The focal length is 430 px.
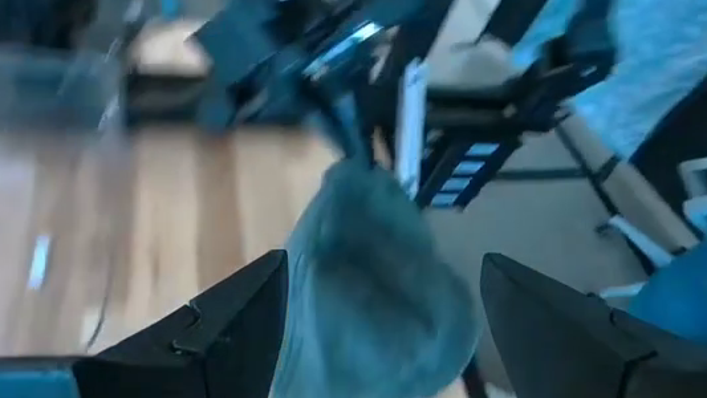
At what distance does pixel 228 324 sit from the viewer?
0.067 meters

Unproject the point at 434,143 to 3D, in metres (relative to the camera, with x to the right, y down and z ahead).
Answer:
(0.116, -0.079, 0.619)

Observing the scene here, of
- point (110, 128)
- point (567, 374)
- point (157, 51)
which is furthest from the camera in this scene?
point (157, 51)

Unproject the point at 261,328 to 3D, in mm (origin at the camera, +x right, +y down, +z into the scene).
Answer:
(-18, 25, 82)

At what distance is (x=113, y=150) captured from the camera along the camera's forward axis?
0.442 meters

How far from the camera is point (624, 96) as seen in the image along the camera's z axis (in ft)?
7.005

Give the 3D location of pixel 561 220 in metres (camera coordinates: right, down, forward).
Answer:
(0.910, 0.096, 1.864)

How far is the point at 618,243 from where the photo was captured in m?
1.878

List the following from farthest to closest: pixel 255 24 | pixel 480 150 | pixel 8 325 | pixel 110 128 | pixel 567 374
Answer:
pixel 480 150
pixel 110 128
pixel 8 325
pixel 255 24
pixel 567 374

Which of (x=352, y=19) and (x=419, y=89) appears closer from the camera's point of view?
(x=352, y=19)

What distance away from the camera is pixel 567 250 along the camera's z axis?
1.770 metres

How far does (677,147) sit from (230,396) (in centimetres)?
236.8

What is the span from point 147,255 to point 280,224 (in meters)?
0.128

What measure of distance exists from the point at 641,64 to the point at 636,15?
237 mm

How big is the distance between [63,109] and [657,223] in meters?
2.325

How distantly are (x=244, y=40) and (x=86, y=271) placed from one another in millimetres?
254

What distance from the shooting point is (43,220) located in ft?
1.250

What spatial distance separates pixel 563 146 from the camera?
2.192 metres

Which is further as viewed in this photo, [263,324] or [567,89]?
[567,89]

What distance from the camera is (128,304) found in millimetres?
361

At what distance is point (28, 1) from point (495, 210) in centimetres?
168.8

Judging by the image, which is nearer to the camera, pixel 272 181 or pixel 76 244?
pixel 76 244

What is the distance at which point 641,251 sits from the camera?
1.829 m
